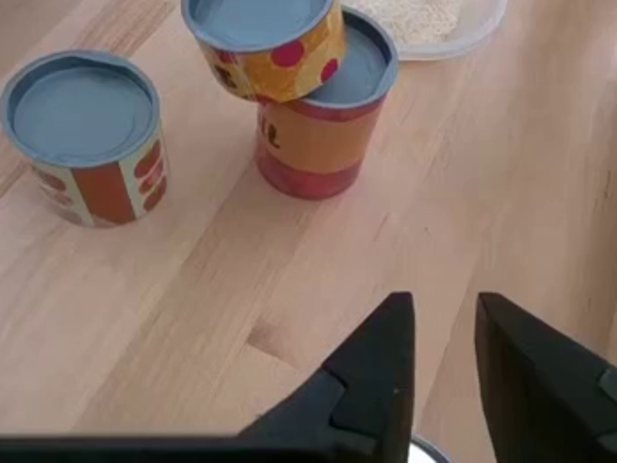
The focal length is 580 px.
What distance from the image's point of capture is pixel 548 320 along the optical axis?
311 mm

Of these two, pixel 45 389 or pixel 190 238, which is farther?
pixel 190 238

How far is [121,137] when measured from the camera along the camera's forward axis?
272 mm

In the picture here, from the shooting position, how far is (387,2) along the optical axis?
0.390 meters

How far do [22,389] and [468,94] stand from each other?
11.90 inches

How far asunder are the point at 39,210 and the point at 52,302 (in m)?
0.050

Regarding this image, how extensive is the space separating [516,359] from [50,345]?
0.805ft

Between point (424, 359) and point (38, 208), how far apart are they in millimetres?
207

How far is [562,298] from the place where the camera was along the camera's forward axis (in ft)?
1.045

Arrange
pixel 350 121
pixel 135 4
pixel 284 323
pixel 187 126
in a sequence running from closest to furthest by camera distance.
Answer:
pixel 350 121
pixel 284 323
pixel 187 126
pixel 135 4

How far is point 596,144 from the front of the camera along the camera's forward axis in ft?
1.229

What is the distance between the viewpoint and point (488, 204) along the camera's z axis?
1.121ft

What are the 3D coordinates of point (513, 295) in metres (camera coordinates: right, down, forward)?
(0.116, 0.036, 0.315)

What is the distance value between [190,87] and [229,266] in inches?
4.61

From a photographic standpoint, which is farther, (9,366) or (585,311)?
(585,311)

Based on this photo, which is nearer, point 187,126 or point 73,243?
point 73,243

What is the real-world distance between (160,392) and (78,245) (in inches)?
3.32

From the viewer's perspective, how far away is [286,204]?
0.324 meters

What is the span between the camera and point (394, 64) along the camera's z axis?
27.0 cm

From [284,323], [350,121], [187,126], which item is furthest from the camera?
[187,126]

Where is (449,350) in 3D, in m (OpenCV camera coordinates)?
(0.074, 0.062, 0.296)

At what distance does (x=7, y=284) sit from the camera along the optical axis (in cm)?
28.6

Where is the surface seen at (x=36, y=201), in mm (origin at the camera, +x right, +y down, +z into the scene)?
(-133, -15, 308)
